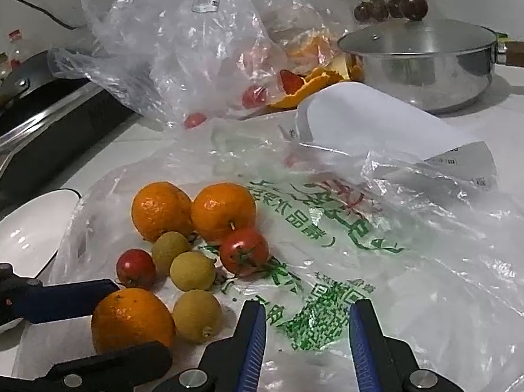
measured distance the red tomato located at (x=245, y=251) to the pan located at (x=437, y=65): 22.5 centimetres.
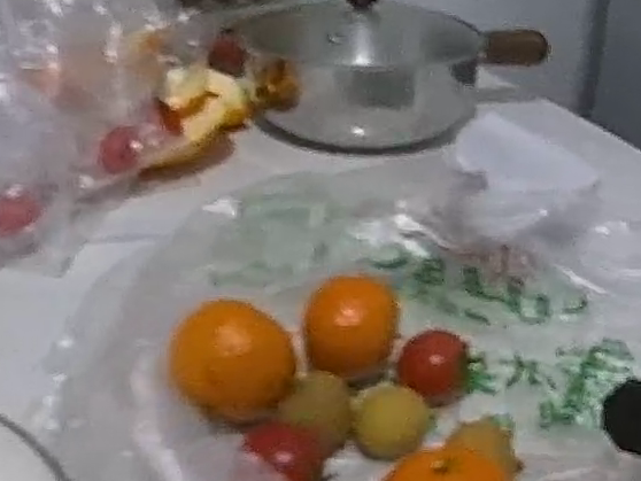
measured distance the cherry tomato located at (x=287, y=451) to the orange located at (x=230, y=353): 3.8 centimetres.
